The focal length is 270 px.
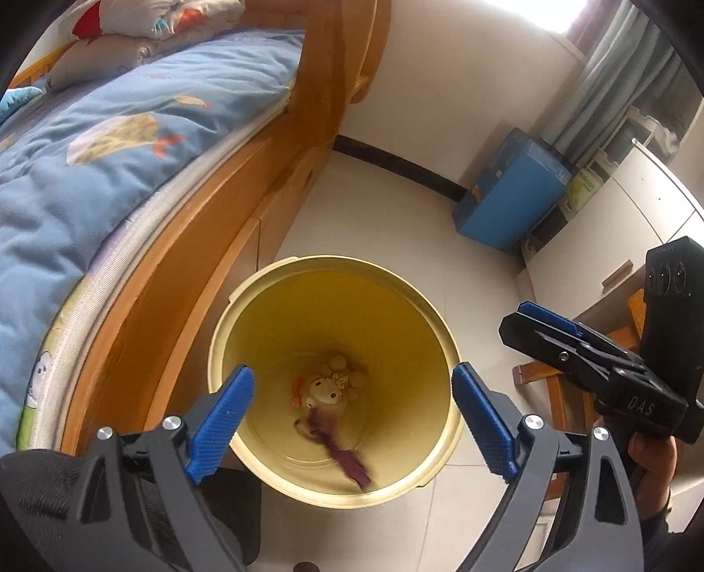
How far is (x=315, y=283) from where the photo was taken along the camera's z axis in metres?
0.34

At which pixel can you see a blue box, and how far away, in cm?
(515, 194), 76.2 cm

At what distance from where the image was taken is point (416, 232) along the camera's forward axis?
87.3 cm

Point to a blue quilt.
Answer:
(88, 176)

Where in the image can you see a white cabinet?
(616, 247)

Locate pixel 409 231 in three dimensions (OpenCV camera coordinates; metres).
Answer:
(0.184, -0.205, 0.861)

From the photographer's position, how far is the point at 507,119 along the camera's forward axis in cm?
73.8

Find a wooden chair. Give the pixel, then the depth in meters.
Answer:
[555,387], 0.596 meters

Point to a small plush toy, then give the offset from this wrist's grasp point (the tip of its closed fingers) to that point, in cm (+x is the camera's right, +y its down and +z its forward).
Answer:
[328, 387], offset (-4.4, 13.1, 32.7)

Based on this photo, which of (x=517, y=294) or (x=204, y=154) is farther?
(x=517, y=294)

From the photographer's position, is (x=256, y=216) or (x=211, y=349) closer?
(x=211, y=349)

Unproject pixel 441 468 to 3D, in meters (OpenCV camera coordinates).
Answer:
(0.089, 0.177, 0.223)

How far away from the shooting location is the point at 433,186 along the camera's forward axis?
105.3 centimetres

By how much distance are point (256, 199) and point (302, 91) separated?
202 millimetres

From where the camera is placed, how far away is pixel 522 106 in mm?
673

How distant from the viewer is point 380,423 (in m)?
0.43

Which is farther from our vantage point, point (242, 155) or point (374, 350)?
point (374, 350)

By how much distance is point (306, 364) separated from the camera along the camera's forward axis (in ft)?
1.61

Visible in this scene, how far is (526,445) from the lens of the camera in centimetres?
6.0

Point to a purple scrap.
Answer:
(348,458)

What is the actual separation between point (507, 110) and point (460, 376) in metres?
1.08

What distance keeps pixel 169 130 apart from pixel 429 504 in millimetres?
748

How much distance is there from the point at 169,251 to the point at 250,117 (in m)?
0.21
